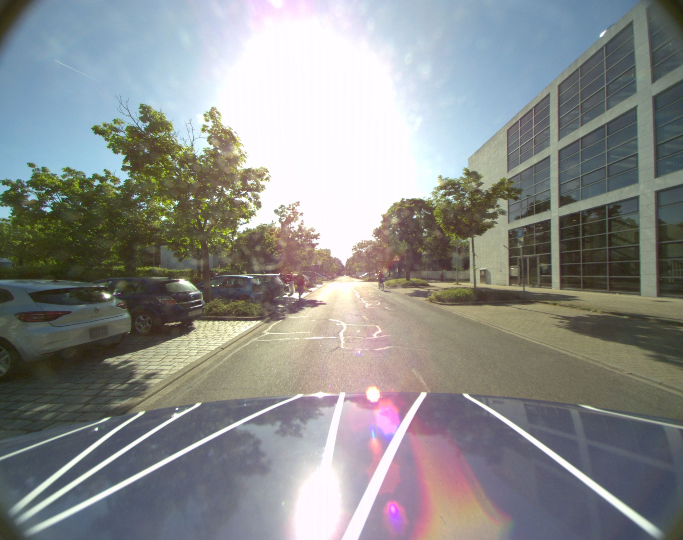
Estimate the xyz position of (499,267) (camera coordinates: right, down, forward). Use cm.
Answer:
(1557, -52, 2387)

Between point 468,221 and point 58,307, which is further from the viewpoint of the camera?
point 468,221

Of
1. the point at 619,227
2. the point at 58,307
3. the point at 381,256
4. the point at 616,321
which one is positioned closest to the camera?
the point at 58,307

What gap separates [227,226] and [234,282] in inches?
105

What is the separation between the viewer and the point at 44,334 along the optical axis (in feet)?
11.7

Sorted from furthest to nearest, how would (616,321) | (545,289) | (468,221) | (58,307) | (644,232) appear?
1. (545,289)
2. (644,232)
3. (468,221)
4. (616,321)
5. (58,307)

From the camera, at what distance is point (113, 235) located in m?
14.1

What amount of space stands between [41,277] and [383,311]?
14569mm

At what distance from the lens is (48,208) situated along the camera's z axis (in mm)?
12978

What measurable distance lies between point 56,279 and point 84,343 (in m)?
10.6

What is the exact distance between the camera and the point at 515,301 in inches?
455

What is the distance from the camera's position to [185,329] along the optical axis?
7.30 meters

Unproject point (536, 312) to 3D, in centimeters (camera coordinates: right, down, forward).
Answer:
(774, 156, 957)

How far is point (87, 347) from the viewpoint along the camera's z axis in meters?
4.04

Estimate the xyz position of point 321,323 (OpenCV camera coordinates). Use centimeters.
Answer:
(-73, 171, 809)

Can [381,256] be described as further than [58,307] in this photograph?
Yes

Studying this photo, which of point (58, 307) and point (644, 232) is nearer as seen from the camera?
point (58, 307)

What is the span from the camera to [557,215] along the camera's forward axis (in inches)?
681

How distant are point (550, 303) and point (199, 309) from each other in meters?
13.9

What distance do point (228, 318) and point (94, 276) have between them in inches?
389

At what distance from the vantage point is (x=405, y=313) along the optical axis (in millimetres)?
9969

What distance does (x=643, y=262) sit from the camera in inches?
488

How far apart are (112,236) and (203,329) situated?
12.1 metres
